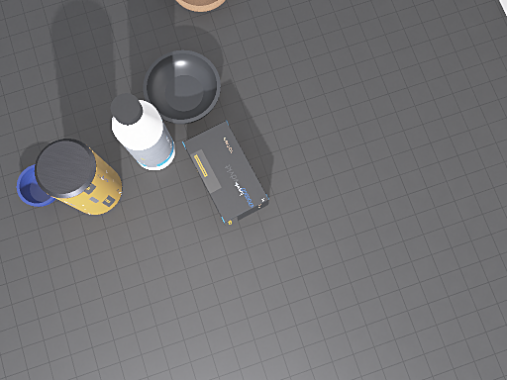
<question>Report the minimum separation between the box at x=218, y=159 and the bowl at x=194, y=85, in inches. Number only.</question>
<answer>0.9</answer>
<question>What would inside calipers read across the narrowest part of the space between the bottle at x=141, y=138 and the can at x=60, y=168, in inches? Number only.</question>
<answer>1.2</answer>
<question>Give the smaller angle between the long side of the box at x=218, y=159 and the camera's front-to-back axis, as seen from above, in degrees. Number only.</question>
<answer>27</answer>
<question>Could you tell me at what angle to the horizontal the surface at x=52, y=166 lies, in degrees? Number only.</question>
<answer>0</answer>
